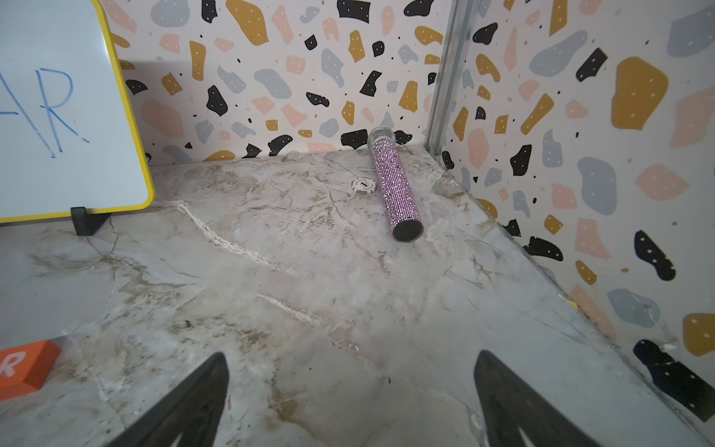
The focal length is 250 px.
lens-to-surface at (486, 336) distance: 21.7 cm
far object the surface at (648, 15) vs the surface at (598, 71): the surface at (598, 71)
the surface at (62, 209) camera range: 29.0 cm
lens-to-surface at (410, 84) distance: 47.3 cm
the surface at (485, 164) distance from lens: 42.4 cm
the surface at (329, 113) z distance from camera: 47.3 cm
